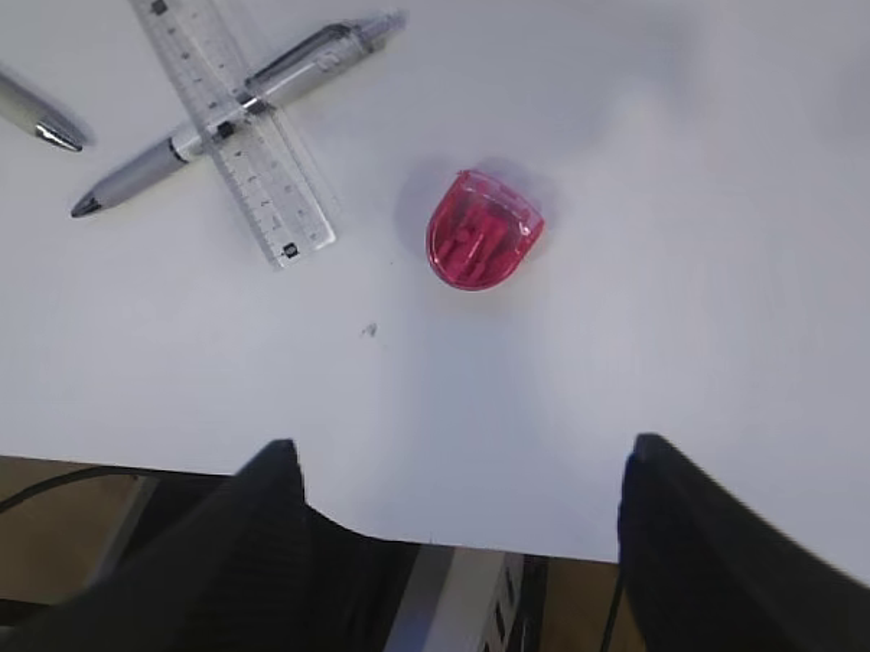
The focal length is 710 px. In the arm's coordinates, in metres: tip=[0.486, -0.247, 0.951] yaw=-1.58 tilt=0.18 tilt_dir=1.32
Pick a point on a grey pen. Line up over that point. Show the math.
Grey pen: pixel (23, 108)
Going straight down, the gripper lands at: (520, 231)
Offset right in the image ≈ -0.192 m
Offset up in the image ≈ 0.036 m
Image right, in the arm's axes = (cos(yaw), sin(yaw)) = (cos(-1.58), sin(-1.58)) = (-0.009, -1.000)
Image up, in the arm's axes = (-sin(yaw), cos(yaw)) = (1.000, -0.009)
Move = offset right · image right + offset up · image up = -0.192 · (-0.009, -1.000) + 0.036 · (1.000, -0.009) = (0.038, 0.192) m
New position = tip + move = (0.486, -0.247) + (0.038, 0.192) = (0.524, -0.055) m
Length of the move = √(0.038² + 0.192²) = 0.196 m
Lined up before moving (within 0.02 m)? 0.196 ≥ 0.02, so no
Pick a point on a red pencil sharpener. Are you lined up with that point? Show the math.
Red pencil sharpener: pixel (482, 231)
Going straight down, the gripper lands at: (520, 231)
Offset right in the image ≈ -0.013 m
Offset up in the image ≈ -0.001 m
Image right, in the arm's axes = (cos(yaw), sin(yaw)) = (cos(-1.58), sin(-1.58)) = (-0.009, -1.000)
Image up, in the arm's axes = (-sin(yaw), cos(yaw)) = (1.000, -0.009)
Move = offset right · image right + offset up · image up = -0.013 · (-0.009, -1.000) + (-0.001) · (1.000, -0.009) = (-0.001, 0.013) m
New position = tip + move = (0.486, -0.247) + (-0.001, 0.013) = (0.485, -0.234) m
Length of the move = √((-0.001)² + 0.013²) = 0.013 m
Lined up (within 0.02 m)? 0.013 < 0.02, so yes
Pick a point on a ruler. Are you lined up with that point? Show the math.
Ruler: pixel (270, 176)
Going straight down, the gripper lands at: (520, 231)
Offset right in the image ≈ -0.094 m
Offset up in the image ≈ 0.014 m
Image right, in the arm's axes = (cos(yaw), sin(yaw)) = (cos(-1.58), sin(-1.58)) = (-0.009, -1.000)
Image up, in the arm's axes = (-sin(yaw), cos(yaw)) = (1.000, -0.009)
Move = offset right · image right + offset up · image up = -0.094 · (-0.009, -1.000) + 0.014 · (1.000, -0.009) = (0.015, 0.094) m
New position = tip + move = (0.486, -0.247) + (0.015, 0.094) = (0.501, -0.153) m
Length of the move = √(0.015² + 0.094²) = 0.095 m
Lined up (within 0.02 m)? 0.095 ≥ 0.02, so no
